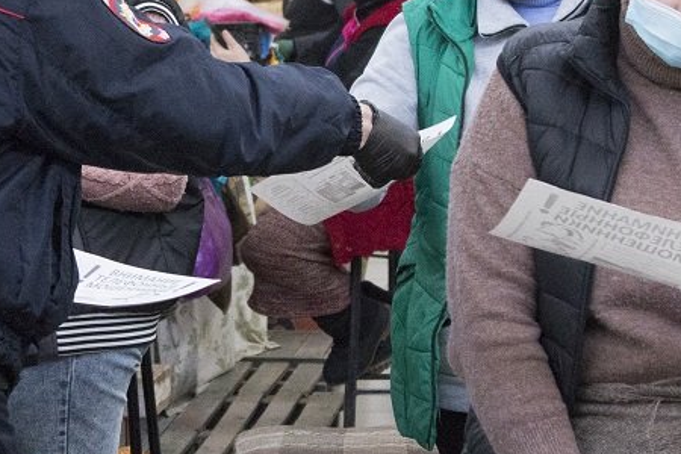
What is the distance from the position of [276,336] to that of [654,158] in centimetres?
508

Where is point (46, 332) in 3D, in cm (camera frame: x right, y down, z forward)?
(-40, 14, 220)

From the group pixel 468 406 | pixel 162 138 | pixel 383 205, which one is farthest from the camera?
pixel 383 205

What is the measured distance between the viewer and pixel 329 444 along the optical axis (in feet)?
10.5

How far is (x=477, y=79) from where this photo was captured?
2.94 m

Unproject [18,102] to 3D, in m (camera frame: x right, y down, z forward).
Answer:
(-0.41, -0.16, 2.05)

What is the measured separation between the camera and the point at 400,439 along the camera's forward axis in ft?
10.5

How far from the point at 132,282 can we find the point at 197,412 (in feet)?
9.46

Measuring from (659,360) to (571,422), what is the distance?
15 centimetres

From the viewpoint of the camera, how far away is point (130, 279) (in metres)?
2.97

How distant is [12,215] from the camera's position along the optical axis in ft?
6.82

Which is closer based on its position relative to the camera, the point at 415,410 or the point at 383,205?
the point at 415,410

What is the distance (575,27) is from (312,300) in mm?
3786

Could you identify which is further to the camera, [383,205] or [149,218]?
[383,205]

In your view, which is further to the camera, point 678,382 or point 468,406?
point 468,406

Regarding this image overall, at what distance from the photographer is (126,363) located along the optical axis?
118 inches

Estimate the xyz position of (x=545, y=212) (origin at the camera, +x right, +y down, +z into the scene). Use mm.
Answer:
(236, -17, 1862)

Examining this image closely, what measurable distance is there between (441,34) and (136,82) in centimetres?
104

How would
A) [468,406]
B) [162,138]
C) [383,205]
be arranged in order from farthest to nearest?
[383,205]
[468,406]
[162,138]

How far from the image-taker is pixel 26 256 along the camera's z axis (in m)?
2.10

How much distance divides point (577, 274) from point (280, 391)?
13.1 ft

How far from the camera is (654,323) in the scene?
2.12 m

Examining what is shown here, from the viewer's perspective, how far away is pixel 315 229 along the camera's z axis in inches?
235
